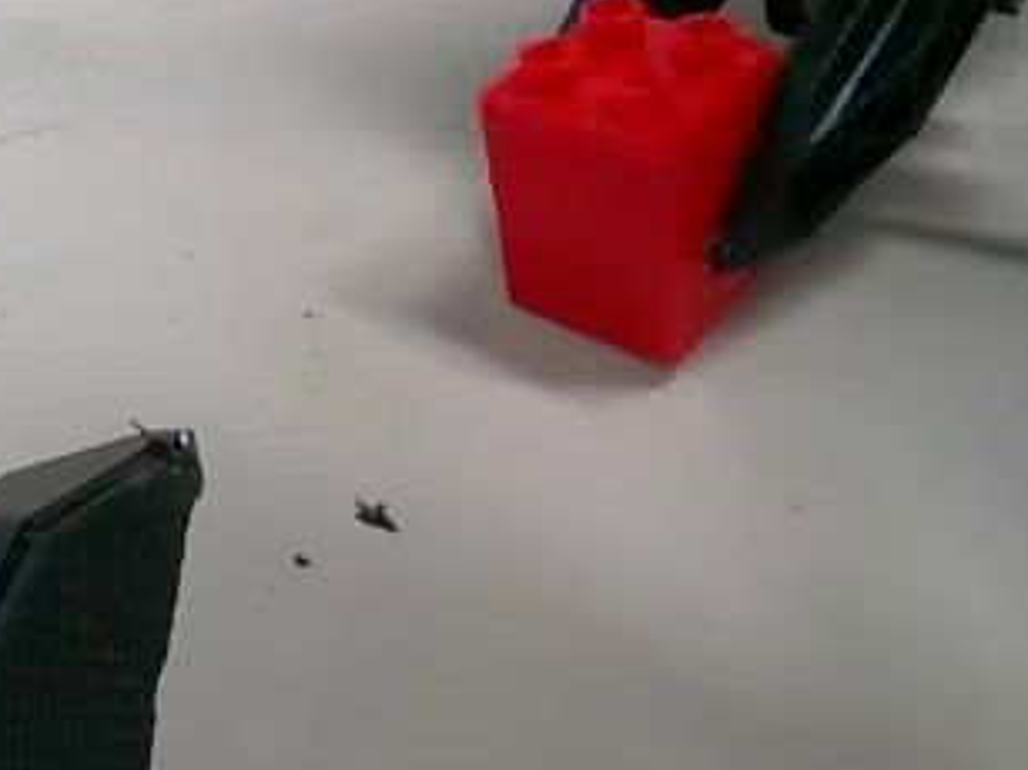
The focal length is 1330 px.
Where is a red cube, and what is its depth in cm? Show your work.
Position in the image: (621, 128)
Endpoints: (595, 336), (642, 5)
Apparent size = √((642 - 595)² + (336 - 5)²) = 334 px
True size ≈ 4.8 cm
Distance = focal length · true size / apparent size = 1330 · 4.8 / 334 = 19.1 cm
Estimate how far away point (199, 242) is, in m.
0.23
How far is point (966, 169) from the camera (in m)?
0.24
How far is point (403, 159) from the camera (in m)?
0.24
